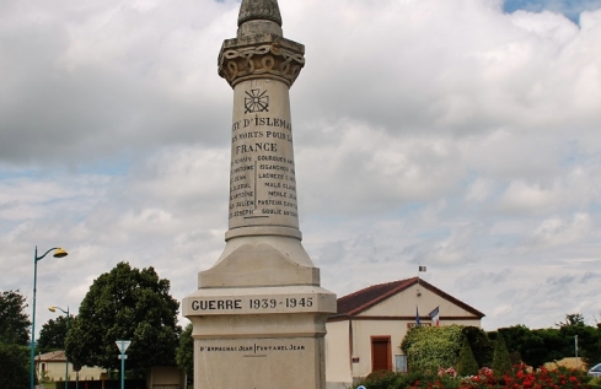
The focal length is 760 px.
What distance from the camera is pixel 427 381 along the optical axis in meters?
20.8

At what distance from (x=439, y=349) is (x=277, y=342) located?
29.7 metres

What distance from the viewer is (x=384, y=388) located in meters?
21.3

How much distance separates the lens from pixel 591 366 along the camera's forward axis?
45.6 m

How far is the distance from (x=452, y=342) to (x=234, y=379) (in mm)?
29487

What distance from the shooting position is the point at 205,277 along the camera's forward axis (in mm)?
8155

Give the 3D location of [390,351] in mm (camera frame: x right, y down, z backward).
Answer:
(4551, 7977, -38734)

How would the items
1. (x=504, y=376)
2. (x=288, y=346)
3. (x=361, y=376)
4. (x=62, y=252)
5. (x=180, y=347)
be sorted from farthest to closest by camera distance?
(x=180, y=347)
(x=361, y=376)
(x=62, y=252)
(x=504, y=376)
(x=288, y=346)

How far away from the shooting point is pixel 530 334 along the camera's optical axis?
50.8 meters

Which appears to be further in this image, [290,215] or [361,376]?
[361,376]

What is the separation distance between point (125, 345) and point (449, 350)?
14.8 metres

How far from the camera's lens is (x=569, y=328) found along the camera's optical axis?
53.4 m

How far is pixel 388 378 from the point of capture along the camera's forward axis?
21.6 meters

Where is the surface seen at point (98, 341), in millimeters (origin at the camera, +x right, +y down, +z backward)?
(-13047, 9536, -49216)

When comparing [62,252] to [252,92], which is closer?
[252,92]

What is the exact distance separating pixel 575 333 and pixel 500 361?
31.6m

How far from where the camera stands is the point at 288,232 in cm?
841

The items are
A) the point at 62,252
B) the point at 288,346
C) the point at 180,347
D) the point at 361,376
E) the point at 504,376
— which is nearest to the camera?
the point at 288,346

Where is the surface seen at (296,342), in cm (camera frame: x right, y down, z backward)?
(-4, 152, -781)

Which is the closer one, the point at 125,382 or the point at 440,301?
the point at 440,301

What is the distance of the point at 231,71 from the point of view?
8825 millimetres

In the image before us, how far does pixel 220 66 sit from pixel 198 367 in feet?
11.4

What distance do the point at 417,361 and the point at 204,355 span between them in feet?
99.3
